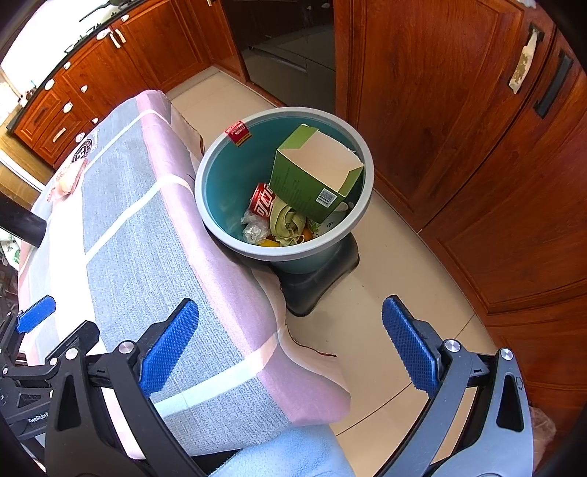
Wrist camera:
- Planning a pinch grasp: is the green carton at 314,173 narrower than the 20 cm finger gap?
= yes
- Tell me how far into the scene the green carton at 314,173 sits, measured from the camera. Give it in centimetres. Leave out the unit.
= 24.1
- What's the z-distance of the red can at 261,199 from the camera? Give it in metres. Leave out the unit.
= 0.360
